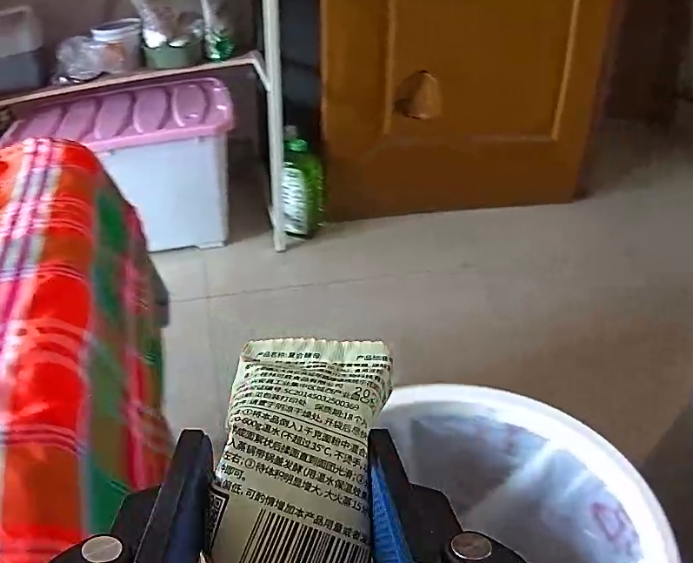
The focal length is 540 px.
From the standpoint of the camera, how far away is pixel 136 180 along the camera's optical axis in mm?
1060

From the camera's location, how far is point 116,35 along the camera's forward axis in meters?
1.090

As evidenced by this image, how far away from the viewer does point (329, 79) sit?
44.63 inches

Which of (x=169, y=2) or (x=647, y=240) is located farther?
(x=647, y=240)

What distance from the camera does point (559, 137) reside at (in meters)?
1.368

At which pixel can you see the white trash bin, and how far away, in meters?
[645, 496], 0.253 meters

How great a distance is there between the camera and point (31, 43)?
3.333ft

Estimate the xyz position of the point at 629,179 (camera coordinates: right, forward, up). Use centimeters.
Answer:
(104.8, 174.7, 38.0)

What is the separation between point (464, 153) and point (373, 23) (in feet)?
1.369

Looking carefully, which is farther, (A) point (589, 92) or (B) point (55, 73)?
(A) point (589, 92)

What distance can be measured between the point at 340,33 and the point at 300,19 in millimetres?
136

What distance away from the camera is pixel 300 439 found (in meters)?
0.109

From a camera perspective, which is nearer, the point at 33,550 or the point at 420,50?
the point at 33,550

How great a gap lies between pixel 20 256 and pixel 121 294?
104 millimetres

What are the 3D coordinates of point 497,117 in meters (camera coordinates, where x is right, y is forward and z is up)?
(0.393, 1.289, 0.417)

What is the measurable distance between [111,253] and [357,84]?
0.870 metres

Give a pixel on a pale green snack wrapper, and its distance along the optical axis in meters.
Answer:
(297, 496), 0.101 meters

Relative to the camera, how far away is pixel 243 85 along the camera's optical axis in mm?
1344

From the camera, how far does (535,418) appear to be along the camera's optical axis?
30.6cm
